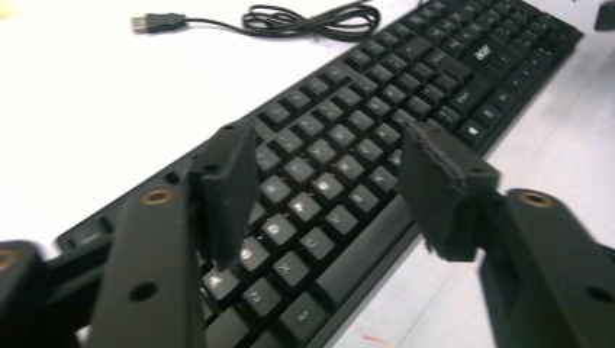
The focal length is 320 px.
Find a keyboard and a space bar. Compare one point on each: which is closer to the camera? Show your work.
Keyboard: at (451, 68), depth: about 24.2 cm
Space bar: at (348, 270), depth: about 15.8 cm
Compare the depths: 15.8 < 24.2
Closer: space bar
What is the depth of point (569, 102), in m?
0.265
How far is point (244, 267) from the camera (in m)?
0.153
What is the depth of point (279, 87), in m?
0.246
